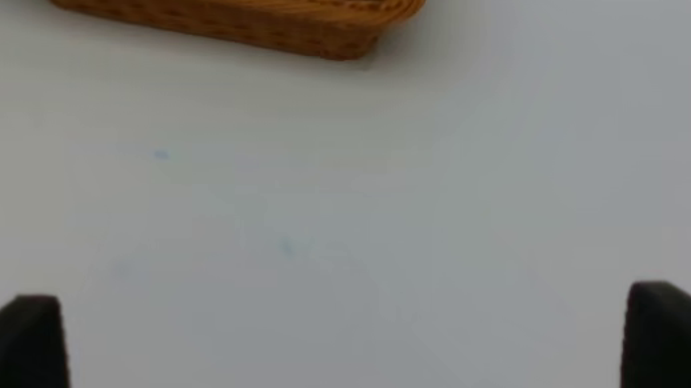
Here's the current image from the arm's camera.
To line the gripper up with the tan basket seen at <215, 15>, it needs to move 2.4 inches left.
To be level with the tan basket seen at <215, 15>, the gripper must still advance 16.9 inches.
